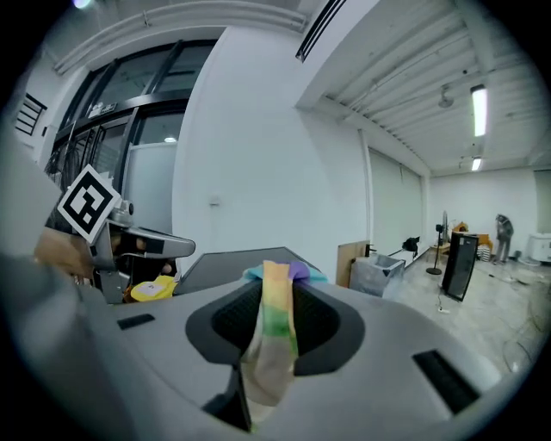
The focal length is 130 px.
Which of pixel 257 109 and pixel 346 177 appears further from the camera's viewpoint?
pixel 346 177

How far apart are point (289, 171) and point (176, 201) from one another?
1.095 metres

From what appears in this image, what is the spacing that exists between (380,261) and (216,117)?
8.770 ft

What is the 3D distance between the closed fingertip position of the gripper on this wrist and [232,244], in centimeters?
110.2

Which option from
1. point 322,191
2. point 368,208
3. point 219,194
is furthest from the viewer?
point 368,208

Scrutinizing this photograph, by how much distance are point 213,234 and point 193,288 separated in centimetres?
73.5

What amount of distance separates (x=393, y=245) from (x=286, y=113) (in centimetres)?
334.0

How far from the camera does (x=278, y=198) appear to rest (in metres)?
1.258

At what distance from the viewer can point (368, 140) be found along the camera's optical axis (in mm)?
1903

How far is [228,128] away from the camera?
1101mm

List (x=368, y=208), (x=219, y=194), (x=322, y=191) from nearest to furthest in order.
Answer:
1. (x=219, y=194)
2. (x=322, y=191)
3. (x=368, y=208)

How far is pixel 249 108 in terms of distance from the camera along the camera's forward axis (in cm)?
116.2

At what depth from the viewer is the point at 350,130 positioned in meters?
1.657

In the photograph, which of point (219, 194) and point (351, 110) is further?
point (351, 110)

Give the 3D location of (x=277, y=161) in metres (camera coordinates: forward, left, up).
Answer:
(1.259, 0.001, 0.529)

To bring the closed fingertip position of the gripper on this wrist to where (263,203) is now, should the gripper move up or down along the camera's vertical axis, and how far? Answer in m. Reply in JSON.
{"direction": "up", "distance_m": 0.152}

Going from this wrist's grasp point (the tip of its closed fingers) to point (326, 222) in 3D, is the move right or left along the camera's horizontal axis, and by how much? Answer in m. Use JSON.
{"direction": "right", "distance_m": 0.571}

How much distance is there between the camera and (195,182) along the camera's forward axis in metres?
1.015

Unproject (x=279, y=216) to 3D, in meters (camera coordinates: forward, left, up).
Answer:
(1.259, -0.016, -0.023)

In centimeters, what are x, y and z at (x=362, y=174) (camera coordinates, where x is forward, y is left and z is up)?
(169.5, -124.4, 58.8)

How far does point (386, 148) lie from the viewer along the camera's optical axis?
2.081m

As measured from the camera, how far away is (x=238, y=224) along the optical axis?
113.1 centimetres

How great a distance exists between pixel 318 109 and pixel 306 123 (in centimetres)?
34.1

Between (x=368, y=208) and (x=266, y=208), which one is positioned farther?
(x=368, y=208)

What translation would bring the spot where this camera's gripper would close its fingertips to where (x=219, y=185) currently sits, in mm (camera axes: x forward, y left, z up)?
(974, 509, 305)

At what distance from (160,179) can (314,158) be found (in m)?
1.774

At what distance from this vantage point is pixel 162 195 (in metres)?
1.161
